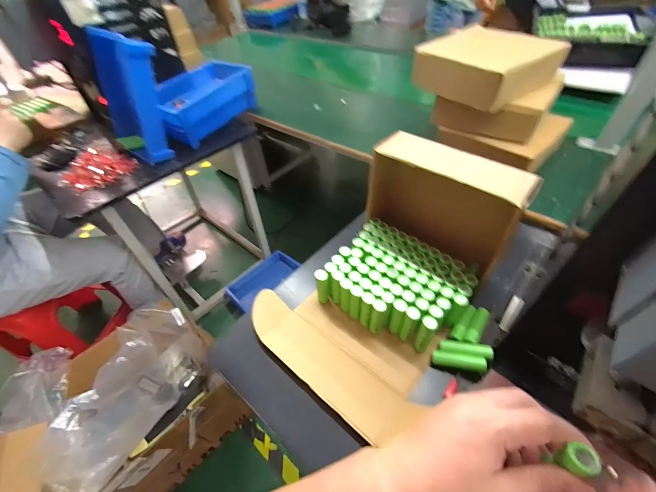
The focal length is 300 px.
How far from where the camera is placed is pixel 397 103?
7.163ft

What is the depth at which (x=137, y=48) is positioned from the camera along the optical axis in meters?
0.68

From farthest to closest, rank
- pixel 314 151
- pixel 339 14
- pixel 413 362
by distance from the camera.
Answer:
pixel 314 151 → pixel 339 14 → pixel 413 362

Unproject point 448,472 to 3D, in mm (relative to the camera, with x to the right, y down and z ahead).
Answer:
(89, 166, 217)

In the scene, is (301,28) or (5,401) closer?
(5,401)

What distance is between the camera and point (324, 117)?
2278 mm

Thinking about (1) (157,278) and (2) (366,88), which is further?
(2) (366,88)

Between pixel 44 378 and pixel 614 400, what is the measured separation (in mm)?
1148

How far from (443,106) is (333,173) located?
1.57 m

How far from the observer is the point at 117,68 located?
809 millimetres

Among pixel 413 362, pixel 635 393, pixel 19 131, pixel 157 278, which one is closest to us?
pixel 635 393

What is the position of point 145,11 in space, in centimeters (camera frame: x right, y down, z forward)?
(-49.9, -64.3, 81.1)

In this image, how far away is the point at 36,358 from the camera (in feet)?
2.70

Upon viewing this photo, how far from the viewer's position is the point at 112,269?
0.94 m

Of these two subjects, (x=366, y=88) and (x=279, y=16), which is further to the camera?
(x=366, y=88)

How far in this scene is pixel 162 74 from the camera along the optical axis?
3.082ft

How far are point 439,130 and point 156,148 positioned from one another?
2.446 feet

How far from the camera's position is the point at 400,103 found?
218.0 cm

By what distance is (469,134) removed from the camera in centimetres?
64.5

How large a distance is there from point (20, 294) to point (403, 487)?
1.11 meters

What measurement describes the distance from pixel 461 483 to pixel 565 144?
2.721 ft

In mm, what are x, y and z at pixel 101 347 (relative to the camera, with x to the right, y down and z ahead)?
(-674, 304, 884)

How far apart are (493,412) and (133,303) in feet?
3.88
